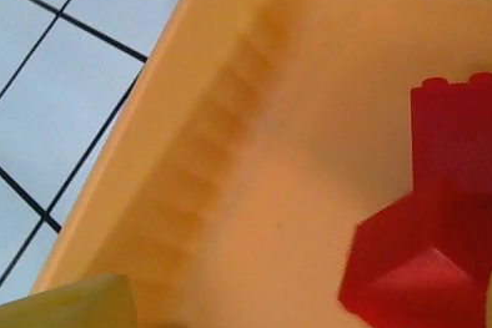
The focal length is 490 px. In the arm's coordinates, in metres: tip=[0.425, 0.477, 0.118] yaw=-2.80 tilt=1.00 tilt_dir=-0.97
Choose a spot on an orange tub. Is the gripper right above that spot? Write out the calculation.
Orange tub: at (185, 172)
Where the gripper would land: (375, 321)
Offset right in the picture ≈ -0.077 m
Offset up in the picture ≈ 0.060 m
Picture right, in the arm's axes = (cos(yaw), sin(yaw)) = (cos(-2.80), sin(-2.80)) = (-0.942, -0.335)
Picture up, in the arm's axes = (-sin(yaw), cos(yaw)) = (0.335, -0.942)
Move = offset right × picture right + offset up × picture up = -0.077 × (-0.942, -0.335) + 0.060 × (0.335, -0.942) = (0.093, -0.031) m
New position = tip + move = (0.425, 0.477) + (0.093, -0.031) = (0.518, 0.446) m
Length of the move = √(0.093² + (-0.031)²) = 0.098 m
Lined up (within 0.02 m)? 0.098 ≥ 0.02, so no
